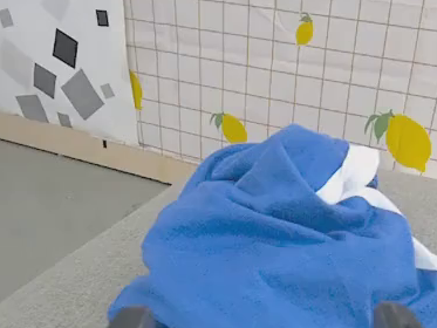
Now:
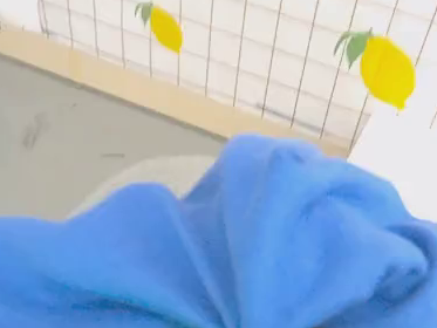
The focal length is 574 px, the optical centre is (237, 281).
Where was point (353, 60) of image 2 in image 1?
[379, 136]
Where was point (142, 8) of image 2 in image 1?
[215, 118]
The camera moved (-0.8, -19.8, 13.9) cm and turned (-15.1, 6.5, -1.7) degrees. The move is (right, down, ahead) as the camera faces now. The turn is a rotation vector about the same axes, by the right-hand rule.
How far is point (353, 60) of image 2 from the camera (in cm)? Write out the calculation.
Match in image 1: (379, 136)
Lens distortion: small
Corrected for the turn = (379, 136) rotated by (15.1, -6.5, 1.7) degrees = (330, -31)
Shift in y = -31 - 60 = -91 px
Pixels from centre = -31 - 281 = -312 px
Depth = (focal length * move down - pixels from centre * move ahead) / shift = (574 * (-19.8) - (-312) * 13.9) / (-91) = (-11365.2 - (-4336.8)) / (-91) = -7028.4 / (-91) = 77.2 cm
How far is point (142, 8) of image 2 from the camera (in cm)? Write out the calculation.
Match in image 1: (215, 118)
Lens distortion: small
Corrected for the turn = (215, 118) rotated by (15.1, -6.5, 1.7) degrees = (150, -68)
Shift in y = -68 - 8 = -76 px
Pixels from centre = -68 - 281 = -349 px
Depth = (focal length * move down - pixels from centre * move ahead) / shift = (574 * (-19.8) - (-349) * 13.9) / (-76) = (-11365.2 - (-4851.1)) / (-76) = -6514.1 / (-76) = 85.7 cm
